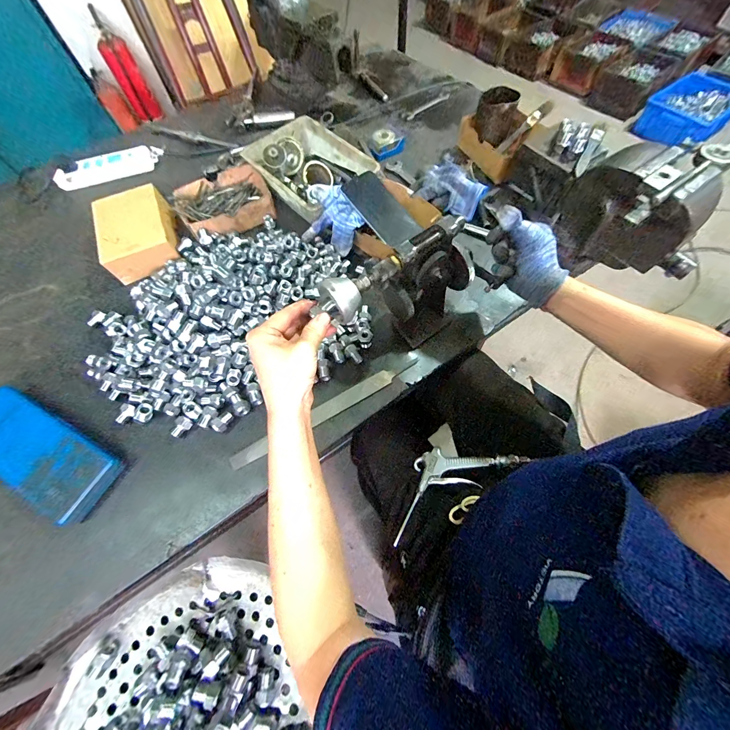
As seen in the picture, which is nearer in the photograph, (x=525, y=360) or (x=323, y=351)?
(x=323, y=351)

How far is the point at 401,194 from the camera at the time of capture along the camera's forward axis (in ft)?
1.982

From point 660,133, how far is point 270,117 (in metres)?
2.158

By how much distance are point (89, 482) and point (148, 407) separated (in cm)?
11.3

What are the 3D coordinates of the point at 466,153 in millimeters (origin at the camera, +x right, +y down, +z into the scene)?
(228, -476, 715)

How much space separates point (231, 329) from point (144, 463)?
22.0 centimetres

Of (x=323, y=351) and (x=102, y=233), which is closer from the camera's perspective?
(x=323, y=351)

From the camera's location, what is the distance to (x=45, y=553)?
1.253 feet

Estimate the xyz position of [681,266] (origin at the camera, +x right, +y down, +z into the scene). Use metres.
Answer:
(0.482, -0.150, 0.483)

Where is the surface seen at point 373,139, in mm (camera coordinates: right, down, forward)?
(19, -514, 722)

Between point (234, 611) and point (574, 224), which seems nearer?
point (234, 611)

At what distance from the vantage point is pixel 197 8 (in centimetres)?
126.8

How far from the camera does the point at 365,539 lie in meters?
0.908

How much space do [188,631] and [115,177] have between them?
0.890 metres

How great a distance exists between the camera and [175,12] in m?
1.263

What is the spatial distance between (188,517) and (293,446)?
246 mm

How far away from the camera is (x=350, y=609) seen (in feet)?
0.905

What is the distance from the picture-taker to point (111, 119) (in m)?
1.696

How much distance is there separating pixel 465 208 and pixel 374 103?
1.448 ft

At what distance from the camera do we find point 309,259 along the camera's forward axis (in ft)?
1.874

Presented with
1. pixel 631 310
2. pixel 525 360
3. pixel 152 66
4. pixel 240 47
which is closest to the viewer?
pixel 631 310

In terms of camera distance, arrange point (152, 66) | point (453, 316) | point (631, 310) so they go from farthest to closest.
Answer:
point (152, 66), point (453, 316), point (631, 310)

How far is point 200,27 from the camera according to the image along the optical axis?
4.276 ft
